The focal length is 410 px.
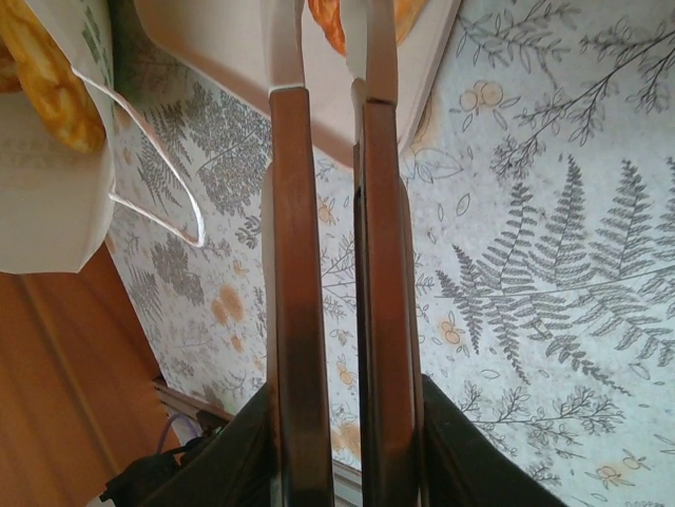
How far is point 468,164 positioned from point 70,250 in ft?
0.88

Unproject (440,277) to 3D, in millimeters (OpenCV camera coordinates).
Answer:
(54, 10, 218)

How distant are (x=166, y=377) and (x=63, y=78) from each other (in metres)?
0.53

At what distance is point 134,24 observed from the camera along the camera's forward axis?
35.4 centimetres

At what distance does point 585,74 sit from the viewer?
0.14 m

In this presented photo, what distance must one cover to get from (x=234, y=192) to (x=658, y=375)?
29.1 cm

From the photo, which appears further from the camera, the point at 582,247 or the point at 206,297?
the point at 206,297

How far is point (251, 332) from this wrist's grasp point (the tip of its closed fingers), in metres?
0.32

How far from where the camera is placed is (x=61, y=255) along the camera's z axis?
27.9 centimetres

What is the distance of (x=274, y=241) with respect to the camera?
0.258 feet

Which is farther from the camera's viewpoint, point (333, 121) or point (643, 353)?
point (333, 121)

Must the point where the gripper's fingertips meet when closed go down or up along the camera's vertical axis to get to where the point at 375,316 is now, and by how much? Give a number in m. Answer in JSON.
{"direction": "up", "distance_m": 0.021}

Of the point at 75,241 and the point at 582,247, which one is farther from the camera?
the point at 75,241

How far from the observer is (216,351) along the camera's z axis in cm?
49.3

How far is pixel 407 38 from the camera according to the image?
18.0cm

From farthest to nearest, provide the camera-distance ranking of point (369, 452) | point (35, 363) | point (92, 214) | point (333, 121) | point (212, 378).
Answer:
point (35, 363) → point (212, 378) → point (92, 214) → point (333, 121) → point (369, 452)

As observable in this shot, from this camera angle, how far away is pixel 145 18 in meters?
0.31

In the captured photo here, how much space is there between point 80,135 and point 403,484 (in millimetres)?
370

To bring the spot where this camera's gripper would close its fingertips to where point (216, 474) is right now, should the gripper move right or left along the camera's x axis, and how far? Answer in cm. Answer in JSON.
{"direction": "left", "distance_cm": 2.0}

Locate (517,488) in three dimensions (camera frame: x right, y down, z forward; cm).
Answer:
(2.4, 3.1, 5.5)

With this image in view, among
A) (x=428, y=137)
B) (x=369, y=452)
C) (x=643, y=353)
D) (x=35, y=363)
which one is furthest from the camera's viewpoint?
(x=35, y=363)

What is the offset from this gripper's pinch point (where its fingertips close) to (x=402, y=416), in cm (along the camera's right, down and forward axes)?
(1.0, -0.3, -2.1)

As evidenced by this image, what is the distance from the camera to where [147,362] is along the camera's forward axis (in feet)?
2.56

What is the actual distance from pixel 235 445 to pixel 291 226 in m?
0.04

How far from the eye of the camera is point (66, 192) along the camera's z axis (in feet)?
1.09

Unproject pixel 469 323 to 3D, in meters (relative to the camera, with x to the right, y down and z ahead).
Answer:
(0.069, 0.035, 0.215)

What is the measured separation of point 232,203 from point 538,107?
25.0 centimetres
